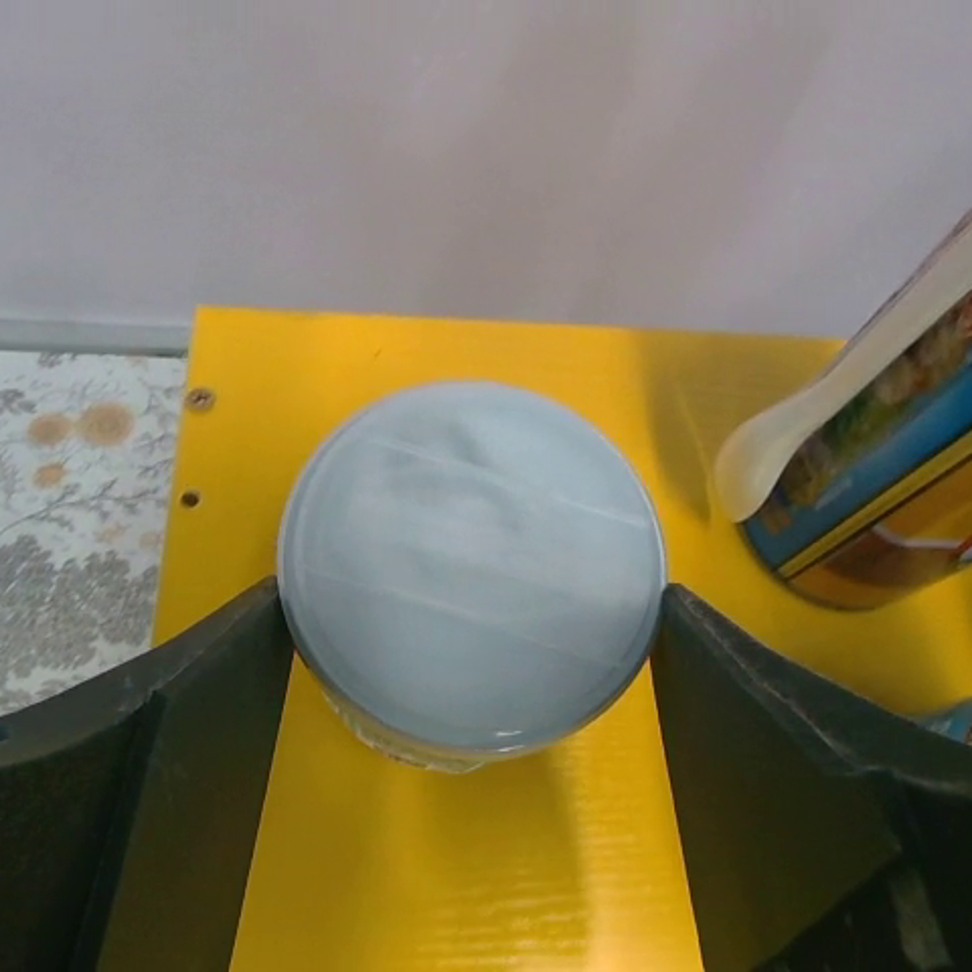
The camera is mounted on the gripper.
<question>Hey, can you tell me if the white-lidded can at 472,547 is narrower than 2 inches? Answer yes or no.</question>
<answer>No.</answer>
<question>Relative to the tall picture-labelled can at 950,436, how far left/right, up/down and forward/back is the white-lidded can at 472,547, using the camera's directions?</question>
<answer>Left 3.8 inches, down 0.8 inches, back 1.0 inches.</answer>
